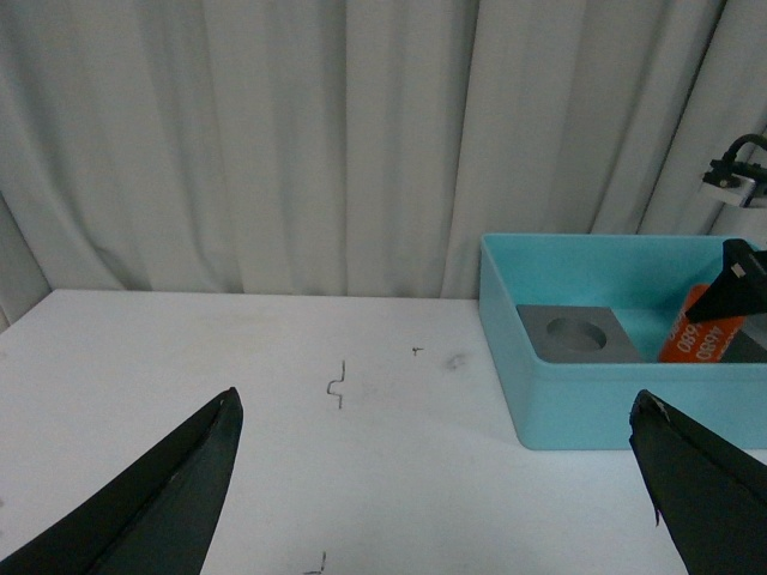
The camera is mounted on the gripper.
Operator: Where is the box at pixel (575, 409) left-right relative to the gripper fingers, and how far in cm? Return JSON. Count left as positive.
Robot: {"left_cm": -14.6}
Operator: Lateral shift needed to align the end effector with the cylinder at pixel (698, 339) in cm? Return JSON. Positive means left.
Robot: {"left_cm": -27.6}
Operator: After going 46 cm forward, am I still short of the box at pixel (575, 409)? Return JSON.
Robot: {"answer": false}
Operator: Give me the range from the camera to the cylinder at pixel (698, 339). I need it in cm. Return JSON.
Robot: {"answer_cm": 42.8}
